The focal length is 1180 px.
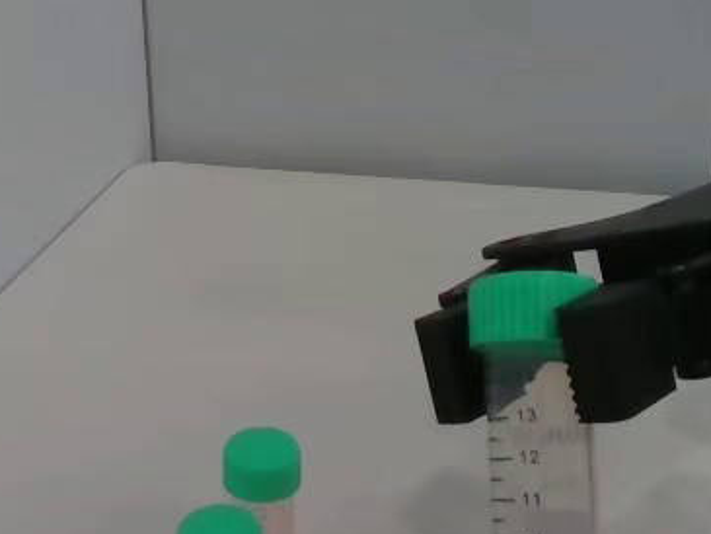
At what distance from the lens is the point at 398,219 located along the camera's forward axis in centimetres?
74.4

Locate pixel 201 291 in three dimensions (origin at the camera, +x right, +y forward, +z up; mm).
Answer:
(-84, 646, -13)

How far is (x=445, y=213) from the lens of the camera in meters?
0.76

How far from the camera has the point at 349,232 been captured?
0.72m

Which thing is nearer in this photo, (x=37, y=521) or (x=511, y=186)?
(x=37, y=521)

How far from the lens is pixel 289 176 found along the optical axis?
2.647 feet

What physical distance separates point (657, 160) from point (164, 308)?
348mm

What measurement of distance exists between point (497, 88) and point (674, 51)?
10.9cm

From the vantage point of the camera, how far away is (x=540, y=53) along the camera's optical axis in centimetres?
76.3

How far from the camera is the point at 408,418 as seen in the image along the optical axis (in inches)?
21.31

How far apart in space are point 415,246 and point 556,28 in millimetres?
170

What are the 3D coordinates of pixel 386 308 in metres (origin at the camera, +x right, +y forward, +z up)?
(0.017, 0.635, -0.022)

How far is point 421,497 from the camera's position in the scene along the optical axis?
19.20 inches

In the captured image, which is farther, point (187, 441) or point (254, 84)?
point (254, 84)

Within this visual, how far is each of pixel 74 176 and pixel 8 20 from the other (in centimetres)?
13.2

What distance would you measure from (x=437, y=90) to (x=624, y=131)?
12.2 cm

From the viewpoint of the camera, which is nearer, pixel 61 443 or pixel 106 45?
pixel 61 443

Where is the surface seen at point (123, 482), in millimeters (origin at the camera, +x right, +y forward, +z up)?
(-96, 488, -89)

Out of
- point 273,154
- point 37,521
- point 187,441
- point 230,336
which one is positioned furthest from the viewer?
point 273,154

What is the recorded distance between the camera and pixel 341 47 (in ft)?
2.56

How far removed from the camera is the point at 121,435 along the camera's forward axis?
20.40 inches

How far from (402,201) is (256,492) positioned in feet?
1.58

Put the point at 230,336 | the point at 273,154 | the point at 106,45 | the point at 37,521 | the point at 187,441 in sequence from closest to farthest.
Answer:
the point at 37,521 → the point at 187,441 → the point at 230,336 → the point at 106,45 → the point at 273,154
